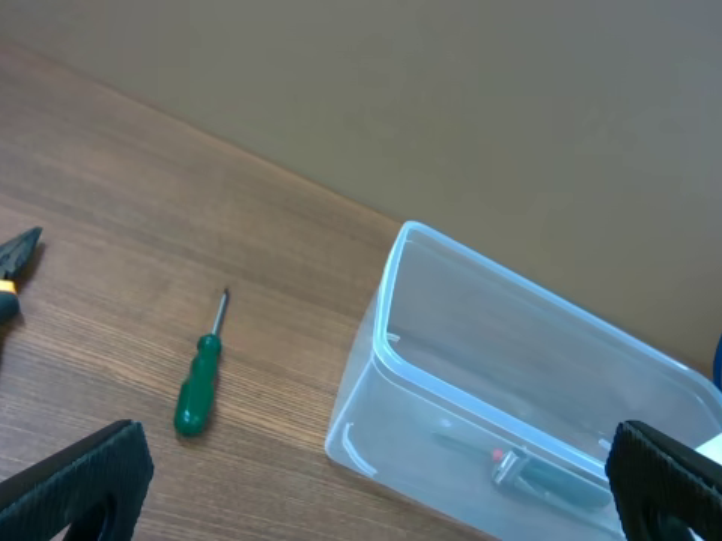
Q: Is the container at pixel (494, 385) to the gripper's left or to its right?
A: Going by the photo, right.
Q: I need to line up with the screwdriver. How far sideways?
A: I'd say 104 millimeters to the left.
Q: The container: how far in front of the fingers, along the direction the hand points?
A: 278 millimeters from the fingertips.
